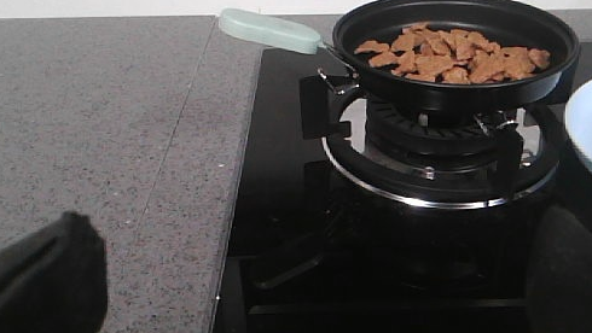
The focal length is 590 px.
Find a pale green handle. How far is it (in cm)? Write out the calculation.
Pixel: (251, 27)
Edges: (218, 18), (323, 43)
Span in the image = sqrt((323 - 218)^2 + (43 - 18)^2) = 108 px
Real span ≈ 6.6 cm
Depth = focal length * real span / span in the image = 590 * 6.6 / 108 = 36.1 cm
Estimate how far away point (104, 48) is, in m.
0.61
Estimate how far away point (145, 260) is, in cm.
35.7
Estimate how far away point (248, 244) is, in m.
0.36
